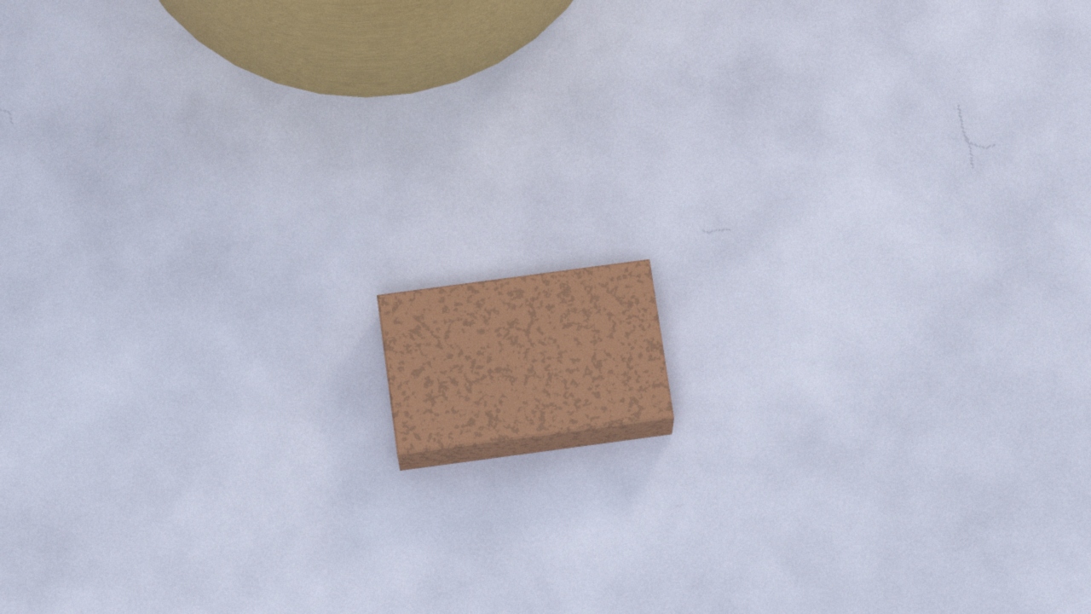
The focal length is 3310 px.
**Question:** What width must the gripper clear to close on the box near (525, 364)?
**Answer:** 6.2 cm

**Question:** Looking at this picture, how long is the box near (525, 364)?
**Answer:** 9.7 cm

